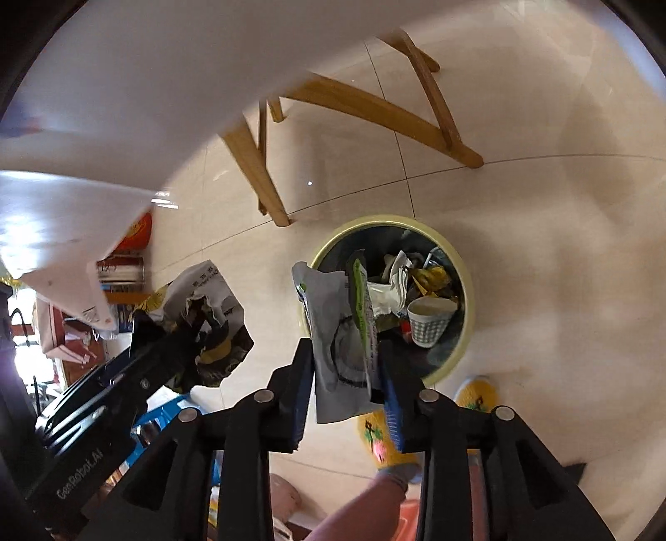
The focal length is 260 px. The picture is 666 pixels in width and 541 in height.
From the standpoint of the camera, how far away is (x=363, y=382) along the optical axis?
4.24 inches

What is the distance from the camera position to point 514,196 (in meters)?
0.460

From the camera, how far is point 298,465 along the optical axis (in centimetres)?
72.0

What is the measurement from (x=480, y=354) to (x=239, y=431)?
1.868 feet

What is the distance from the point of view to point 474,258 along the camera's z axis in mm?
509

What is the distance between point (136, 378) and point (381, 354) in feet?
0.384

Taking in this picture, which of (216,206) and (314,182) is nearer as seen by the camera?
(314,182)

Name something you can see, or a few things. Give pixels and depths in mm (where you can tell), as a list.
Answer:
- black-and-gold wrapper (212, 328)
- white-and-green wrapper (341, 333): 114 mm
- checked paper cup (428, 320)

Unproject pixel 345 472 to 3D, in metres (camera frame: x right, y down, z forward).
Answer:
(0.003, 0.599, 0.640)

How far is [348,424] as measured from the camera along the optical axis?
0.634 metres

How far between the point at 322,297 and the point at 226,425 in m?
0.070

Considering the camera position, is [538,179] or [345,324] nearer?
[345,324]

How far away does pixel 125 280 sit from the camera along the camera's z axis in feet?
3.717

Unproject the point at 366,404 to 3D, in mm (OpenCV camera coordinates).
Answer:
(10, 55, 105)

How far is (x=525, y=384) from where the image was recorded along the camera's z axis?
44.6 cm

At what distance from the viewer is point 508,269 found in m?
0.475

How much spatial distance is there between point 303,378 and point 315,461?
2.672ft

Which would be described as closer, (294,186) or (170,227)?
(294,186)
